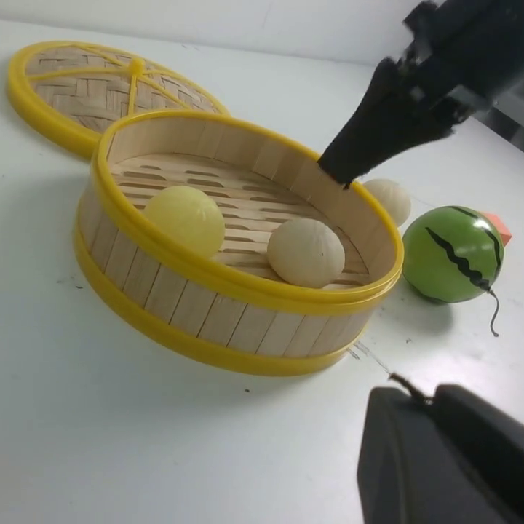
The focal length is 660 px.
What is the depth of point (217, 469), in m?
0.335
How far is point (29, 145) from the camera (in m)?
0.530
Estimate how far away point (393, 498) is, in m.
0.098
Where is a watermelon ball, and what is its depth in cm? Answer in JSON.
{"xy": [453, 257], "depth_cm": 48.8}
